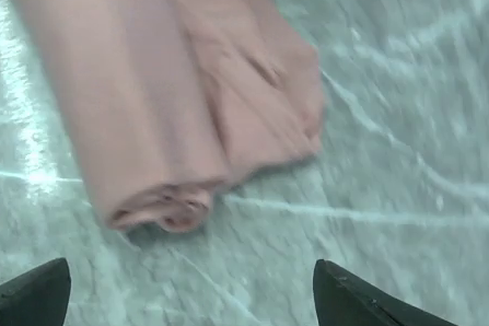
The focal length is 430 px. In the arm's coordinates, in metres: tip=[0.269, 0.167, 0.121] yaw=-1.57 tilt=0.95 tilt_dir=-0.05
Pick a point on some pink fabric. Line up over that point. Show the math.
Pink fabric: at (187, 88)
Spot straight below the gripper: (183, 261)
Error right in the picture: about 0.001 m
Error up in the picture: about 0.091 m
Picture right, in the arm's axes = (cos(yaw), sin(yaw)) = (cos(-1.57), sin(-1.57)) = (0.001, -1.000)
Picture up, in the arm's axes = (-sin(yaw), cos(yaw)) = (1.000, 0.001)
Move = error right * picture right + error up * picture up = 0.001 * (0.001, -1.000) + 0.091 * (1.000, 0.001) = (0.091, -0.001) m
Goal = tip + move = (0.269, 0.167) + (0.091, -0.001) = (0.360, 0.166) m
Distance to move = sqrt(0.091^2 + (-0.001)^2) = 0.091 m
Lined up to begin with (within 0.02 m)? 0.091 >= 0.02, so no
